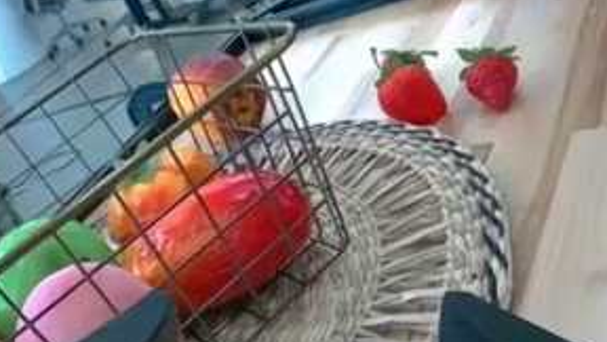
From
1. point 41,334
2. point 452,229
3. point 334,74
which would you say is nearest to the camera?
point 41,334

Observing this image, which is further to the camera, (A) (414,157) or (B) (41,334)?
(A) (414,157)

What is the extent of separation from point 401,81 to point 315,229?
0.122 meters

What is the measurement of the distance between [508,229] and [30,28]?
519.7 cm

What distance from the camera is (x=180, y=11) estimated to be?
4248 mm

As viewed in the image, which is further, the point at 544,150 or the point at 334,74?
the point at 334,74

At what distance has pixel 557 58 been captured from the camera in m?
0.453

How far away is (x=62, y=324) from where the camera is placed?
26.3 centimetres

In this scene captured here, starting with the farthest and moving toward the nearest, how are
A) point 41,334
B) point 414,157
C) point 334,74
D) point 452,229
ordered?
1. point 334,74
2. point 414,157
3. point 452,229
4. point 41,334

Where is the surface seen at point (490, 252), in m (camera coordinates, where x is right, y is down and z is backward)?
(0.083, 0.037, -0.314)

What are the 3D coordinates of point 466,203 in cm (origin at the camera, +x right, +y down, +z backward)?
(8.1, 1.7, -35.0)

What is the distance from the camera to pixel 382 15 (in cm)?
66.6

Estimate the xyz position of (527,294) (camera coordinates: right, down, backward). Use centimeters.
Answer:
(9.4, 5.2, -29.3)

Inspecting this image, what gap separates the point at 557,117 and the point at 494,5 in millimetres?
203

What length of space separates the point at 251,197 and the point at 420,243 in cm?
8.8

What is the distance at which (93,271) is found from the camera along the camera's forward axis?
0.271 meters

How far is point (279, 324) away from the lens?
34.1 cm

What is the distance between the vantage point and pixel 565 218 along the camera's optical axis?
0.323m

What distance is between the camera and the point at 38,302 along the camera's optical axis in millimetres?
270

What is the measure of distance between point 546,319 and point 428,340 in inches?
1.85

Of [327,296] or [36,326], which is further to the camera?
[327,296]

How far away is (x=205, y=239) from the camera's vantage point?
1.125 ft

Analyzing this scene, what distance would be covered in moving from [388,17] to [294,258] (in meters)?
0.350
